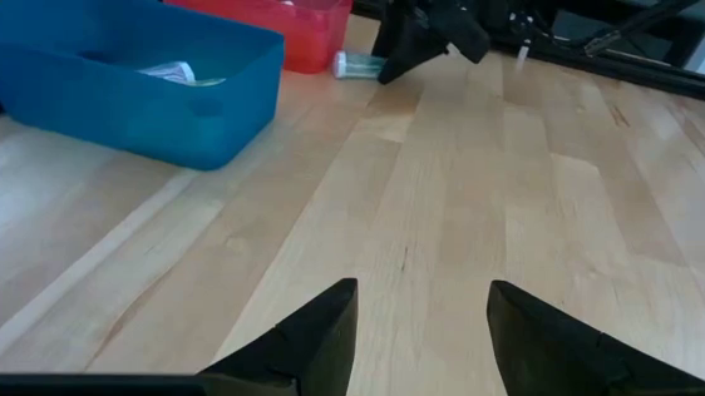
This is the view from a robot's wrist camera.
1. sideways and vertical correction to aim the gripper at the blue bin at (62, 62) (centimetres)?
Left 21.1 centimetres and up 6.8 centimetres.
2. How far is the blue bin in front of your fingers, counting only the direction they point (centimetres)?
17.0 centimetres.
